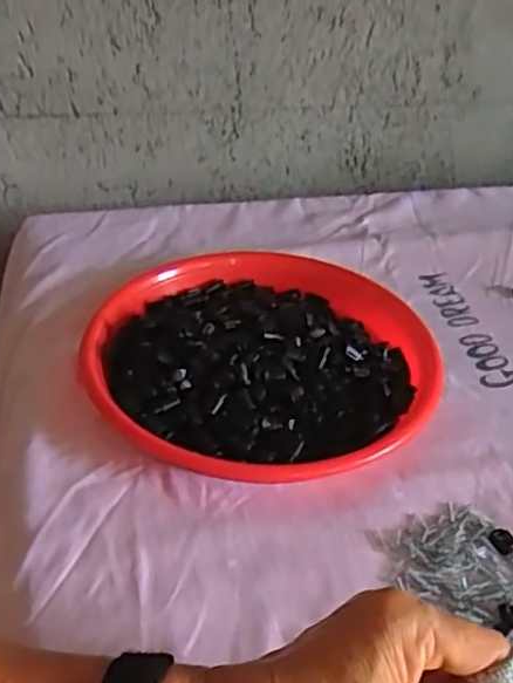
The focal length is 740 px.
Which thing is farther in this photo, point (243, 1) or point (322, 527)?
point (243, 1)

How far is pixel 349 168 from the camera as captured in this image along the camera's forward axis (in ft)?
3.304

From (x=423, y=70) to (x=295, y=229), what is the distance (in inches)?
13.72

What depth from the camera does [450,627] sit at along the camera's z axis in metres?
0.279

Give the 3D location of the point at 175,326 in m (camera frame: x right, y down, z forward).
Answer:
(-0.060, -0.009, 0.549)

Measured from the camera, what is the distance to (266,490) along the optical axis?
1.556ft

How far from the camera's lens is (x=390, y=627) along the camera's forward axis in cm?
27.1

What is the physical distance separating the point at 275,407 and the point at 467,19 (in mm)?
640

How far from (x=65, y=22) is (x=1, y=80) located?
0.297ft

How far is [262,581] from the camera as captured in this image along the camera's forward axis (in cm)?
41.3

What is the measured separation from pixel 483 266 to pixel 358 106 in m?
0.352

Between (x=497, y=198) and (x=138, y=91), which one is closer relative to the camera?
(x=497, y=198)

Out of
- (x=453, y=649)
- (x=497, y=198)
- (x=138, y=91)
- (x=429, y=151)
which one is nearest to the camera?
(x=453, y=649)

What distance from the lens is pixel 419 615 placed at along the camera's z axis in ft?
0.909

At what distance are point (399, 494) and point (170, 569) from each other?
0.156 meters

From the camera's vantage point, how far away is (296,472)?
46.0cm

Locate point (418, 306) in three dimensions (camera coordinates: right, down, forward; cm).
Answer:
(13.7, -2.7, 64.3)

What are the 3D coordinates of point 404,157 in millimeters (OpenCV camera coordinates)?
(193, -235, 1014)

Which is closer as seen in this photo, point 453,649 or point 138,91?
point 453,649

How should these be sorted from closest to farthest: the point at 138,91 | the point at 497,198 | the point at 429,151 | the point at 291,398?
the point at 291,398
the point at 497,198
the point at 138,91
the point at 429,151

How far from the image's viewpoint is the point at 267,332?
543 millimetres

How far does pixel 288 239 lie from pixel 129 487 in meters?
0.334

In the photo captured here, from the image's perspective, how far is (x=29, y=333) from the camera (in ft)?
1.888
